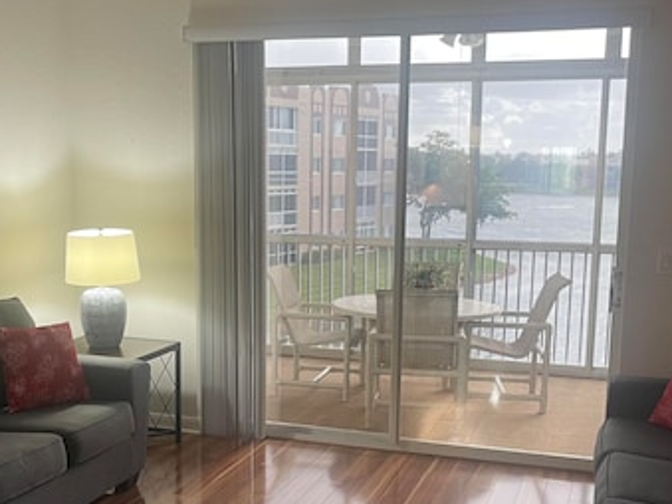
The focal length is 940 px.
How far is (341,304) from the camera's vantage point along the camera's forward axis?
17.3 ft

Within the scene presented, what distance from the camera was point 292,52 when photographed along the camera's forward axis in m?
5.14

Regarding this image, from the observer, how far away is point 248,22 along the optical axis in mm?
5040

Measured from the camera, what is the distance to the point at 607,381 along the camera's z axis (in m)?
4.72

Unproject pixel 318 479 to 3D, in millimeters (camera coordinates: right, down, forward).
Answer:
(-90, 1146, 4681)

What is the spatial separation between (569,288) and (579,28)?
1.30 m

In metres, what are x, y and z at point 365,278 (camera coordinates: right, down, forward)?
(0.16, 0.15, 5.19)

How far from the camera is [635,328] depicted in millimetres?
4641

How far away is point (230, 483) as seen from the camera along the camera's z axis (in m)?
4.59

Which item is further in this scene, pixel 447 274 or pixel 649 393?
pixel 447 274

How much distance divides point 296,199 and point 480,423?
1.60 meters

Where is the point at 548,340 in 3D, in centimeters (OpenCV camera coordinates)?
(114, 48, 512)

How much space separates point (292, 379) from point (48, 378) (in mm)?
1606

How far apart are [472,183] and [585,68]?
30.4 inches

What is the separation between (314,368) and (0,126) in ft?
7.05

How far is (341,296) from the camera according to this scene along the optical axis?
5.27m

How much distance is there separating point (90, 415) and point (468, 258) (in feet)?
6.99

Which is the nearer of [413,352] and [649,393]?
[649,393]

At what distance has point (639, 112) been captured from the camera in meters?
4.56

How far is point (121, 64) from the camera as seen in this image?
534 centimetres
